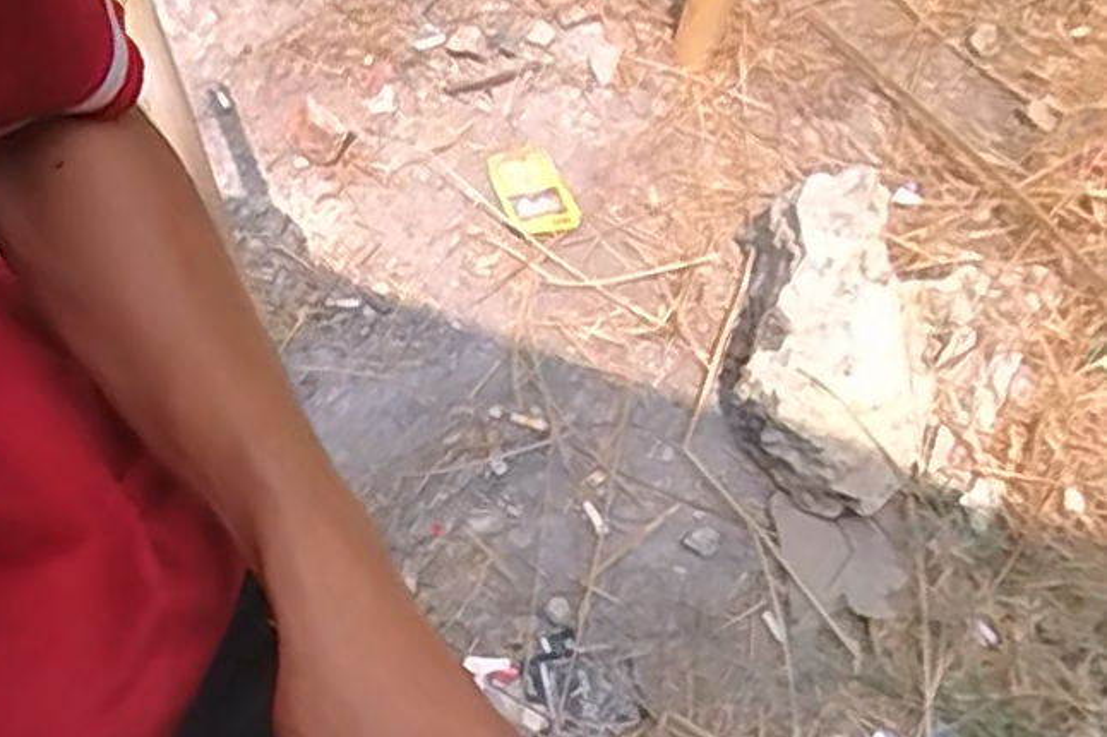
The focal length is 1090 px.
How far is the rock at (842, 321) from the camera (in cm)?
95.2
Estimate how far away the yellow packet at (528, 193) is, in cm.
105.7
